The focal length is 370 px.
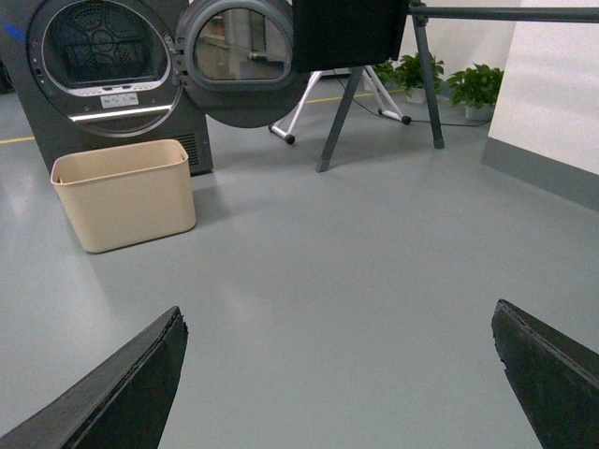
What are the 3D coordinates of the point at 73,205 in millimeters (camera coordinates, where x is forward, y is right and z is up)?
(993, -609, 64)

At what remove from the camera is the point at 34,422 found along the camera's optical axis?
64 mm

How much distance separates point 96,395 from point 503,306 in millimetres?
94

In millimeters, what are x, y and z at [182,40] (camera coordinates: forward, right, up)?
(1212, -387, 619)

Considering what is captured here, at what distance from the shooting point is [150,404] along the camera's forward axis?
8.1cm

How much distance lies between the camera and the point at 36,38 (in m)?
1.084

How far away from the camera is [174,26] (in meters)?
1.201

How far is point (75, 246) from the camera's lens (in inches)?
44.95

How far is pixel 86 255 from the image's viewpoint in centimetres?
110.4

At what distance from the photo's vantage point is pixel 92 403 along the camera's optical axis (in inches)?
2.60

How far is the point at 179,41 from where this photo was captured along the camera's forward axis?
1216 millimetres

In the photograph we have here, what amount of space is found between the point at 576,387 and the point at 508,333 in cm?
2.1

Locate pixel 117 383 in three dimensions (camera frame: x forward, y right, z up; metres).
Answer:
(0.071, -0.035, -0.030)

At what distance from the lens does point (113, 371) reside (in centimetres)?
7.4
